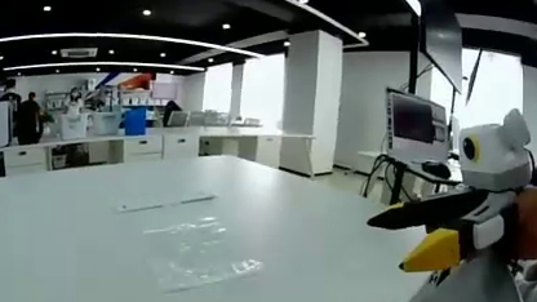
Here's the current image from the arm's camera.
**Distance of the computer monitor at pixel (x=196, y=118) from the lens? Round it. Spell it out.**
four hundred eighty centimetres

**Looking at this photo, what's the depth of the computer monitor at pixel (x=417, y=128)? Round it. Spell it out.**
eighty-six centimetres

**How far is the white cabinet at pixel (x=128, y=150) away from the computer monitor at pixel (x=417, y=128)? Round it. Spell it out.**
two hundred thirty-five centimetres

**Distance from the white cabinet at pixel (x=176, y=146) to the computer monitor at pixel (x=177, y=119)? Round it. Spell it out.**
two hundred nine centimetres

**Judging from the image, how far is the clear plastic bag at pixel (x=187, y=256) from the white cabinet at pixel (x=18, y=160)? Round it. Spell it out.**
two hundred thirty-one centimetres

